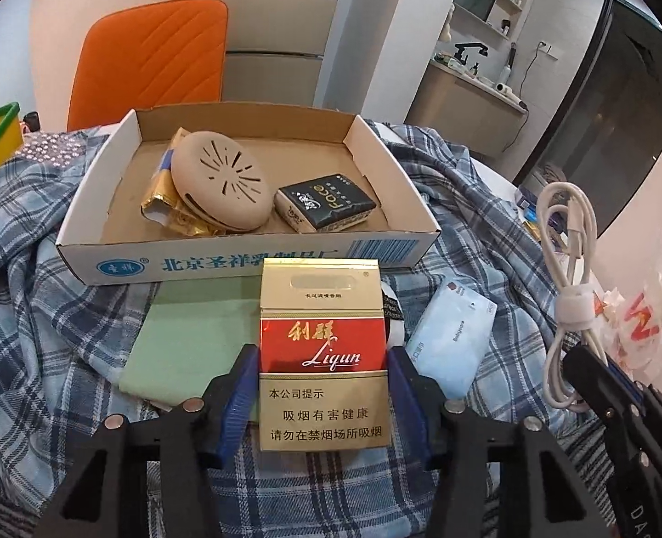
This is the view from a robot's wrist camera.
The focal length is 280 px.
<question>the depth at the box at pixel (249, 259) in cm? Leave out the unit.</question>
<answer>14.9</answer>
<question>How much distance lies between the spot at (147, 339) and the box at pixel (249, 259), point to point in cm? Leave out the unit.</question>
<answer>7.0</answer>
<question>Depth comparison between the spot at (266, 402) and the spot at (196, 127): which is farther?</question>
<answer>spot at (196, 127)</answer>
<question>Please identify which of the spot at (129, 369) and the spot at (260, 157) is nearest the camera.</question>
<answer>spot at (129, 369)</answer>
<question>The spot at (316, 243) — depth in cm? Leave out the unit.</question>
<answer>15.4</answer>
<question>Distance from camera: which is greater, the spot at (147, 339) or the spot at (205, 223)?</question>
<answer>spot at (205, 223)</answer>
